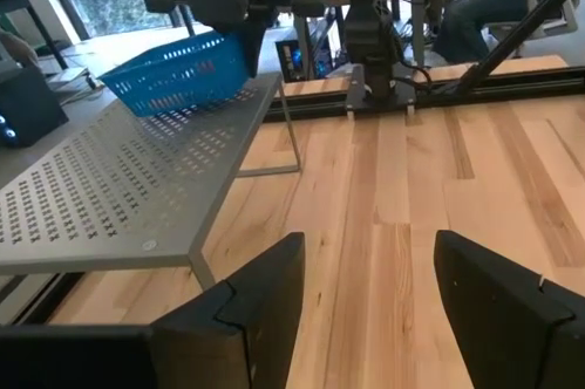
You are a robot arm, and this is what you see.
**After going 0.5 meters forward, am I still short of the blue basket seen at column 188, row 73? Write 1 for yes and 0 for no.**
0

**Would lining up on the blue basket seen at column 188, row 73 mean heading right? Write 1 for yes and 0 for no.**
0

